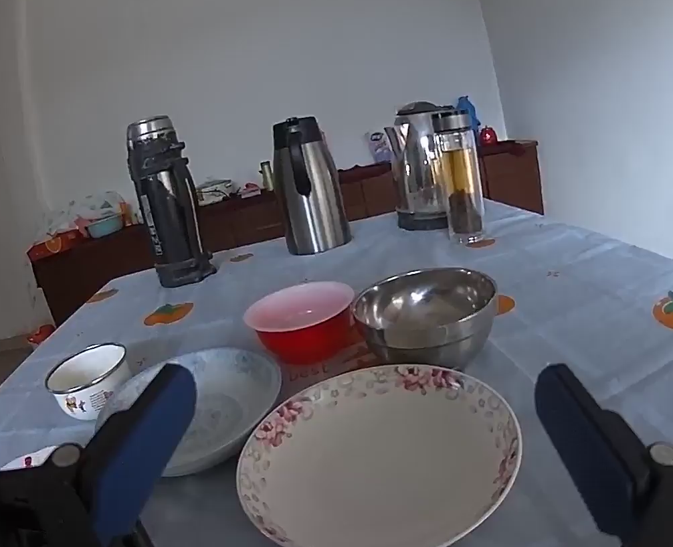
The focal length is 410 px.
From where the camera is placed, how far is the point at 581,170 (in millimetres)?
2005

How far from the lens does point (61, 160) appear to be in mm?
2567

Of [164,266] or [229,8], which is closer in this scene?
[164,266]

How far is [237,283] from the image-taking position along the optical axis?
0.703 metres

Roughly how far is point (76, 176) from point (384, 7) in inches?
102.13

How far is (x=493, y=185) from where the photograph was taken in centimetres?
246.7

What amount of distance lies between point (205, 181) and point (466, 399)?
2.744 meters

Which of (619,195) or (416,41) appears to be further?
(416,41)

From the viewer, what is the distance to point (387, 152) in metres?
2.684

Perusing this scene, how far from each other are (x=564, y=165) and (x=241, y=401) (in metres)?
2.448

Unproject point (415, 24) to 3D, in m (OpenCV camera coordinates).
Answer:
(0.541, -1.761, 2.487)

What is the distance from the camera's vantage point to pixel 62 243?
7.718ft

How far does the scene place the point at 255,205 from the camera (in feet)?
7.890

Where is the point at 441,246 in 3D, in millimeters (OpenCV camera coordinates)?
(173, -43, 661)

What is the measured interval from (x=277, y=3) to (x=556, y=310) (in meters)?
2.839

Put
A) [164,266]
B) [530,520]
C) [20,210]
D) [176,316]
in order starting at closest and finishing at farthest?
[530,520] → [176,316] → [164,266] → [20,210]

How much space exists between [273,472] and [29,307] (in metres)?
3.634

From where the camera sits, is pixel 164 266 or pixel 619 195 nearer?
pixel 164 266

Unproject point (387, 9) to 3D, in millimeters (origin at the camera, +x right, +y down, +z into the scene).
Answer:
(336, -1856, 2443)

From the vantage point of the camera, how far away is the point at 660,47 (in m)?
1.141

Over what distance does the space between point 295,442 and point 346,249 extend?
0.511 m

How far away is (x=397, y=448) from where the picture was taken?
260 mm

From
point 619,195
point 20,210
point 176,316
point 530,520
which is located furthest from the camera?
point 20,210
